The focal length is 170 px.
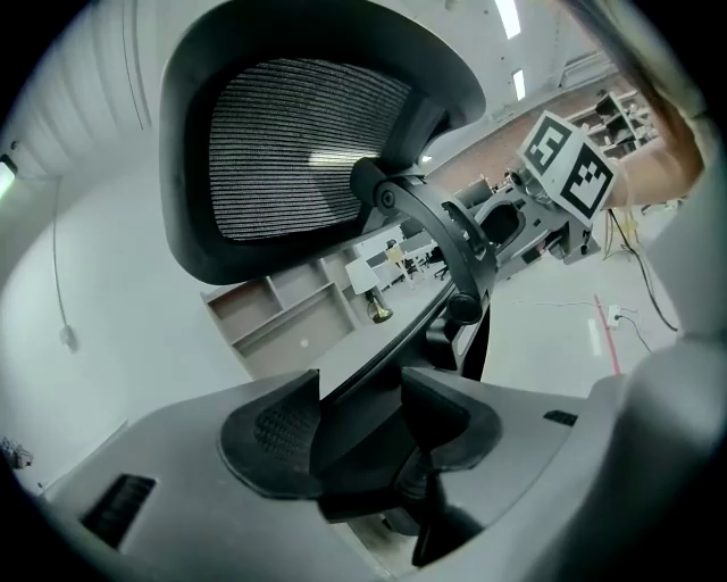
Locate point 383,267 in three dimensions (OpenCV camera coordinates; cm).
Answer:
(52.9, -59.1, 479.0)

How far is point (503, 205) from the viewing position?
0.17 meters

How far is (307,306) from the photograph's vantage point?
94.2 cm

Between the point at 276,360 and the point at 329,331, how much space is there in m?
0.35

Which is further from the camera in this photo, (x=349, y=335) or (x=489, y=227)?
(x=349, y=335)

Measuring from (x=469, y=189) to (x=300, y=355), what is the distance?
279.1 centimetres

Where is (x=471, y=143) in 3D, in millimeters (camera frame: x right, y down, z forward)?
(2908, -3931, 3357)

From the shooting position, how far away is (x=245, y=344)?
72.8 cm

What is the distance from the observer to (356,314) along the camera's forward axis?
1.07 meters

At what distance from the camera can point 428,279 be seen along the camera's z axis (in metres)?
3.66

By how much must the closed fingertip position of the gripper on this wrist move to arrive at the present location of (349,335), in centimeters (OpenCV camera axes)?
(-10.3, 24.0, 92.3)

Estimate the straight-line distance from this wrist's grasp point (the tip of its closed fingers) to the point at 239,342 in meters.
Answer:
0.87

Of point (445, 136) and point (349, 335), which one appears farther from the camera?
point (445, 136)

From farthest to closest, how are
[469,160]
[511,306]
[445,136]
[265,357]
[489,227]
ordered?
[469,160] > [445,136] > [511,306] > [265,357] > [489,227]

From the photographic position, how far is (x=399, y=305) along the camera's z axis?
316.7 centimetres

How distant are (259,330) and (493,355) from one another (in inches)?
63.58

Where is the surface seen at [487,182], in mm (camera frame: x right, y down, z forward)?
(1686, -1455, 1824)

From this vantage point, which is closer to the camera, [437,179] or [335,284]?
[335,284]

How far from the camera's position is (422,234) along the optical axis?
2.83 m

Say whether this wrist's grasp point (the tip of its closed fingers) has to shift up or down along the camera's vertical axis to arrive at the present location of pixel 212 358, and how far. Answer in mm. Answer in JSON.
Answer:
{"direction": "down", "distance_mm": 277}

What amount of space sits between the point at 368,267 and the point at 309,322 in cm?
46.2

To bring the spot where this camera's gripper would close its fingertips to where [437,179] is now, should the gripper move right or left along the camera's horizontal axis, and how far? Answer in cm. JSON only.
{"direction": "right", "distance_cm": 233.9}

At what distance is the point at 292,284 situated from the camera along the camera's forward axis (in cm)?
89.4

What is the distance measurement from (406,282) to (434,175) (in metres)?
3.70

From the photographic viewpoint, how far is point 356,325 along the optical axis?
1.05m

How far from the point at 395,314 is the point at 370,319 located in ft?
0.54

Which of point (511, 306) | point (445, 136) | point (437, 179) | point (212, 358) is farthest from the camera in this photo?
point (437, 179)
